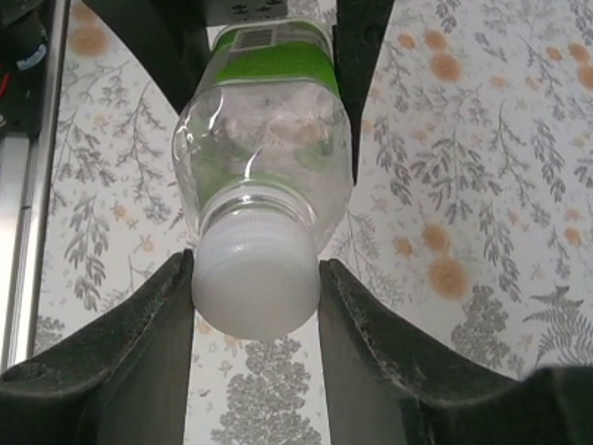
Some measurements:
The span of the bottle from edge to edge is 5.6 centimeters.
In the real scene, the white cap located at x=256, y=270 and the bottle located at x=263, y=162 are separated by 4.5 centimeters, point to point.
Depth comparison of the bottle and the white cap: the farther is the bottle.
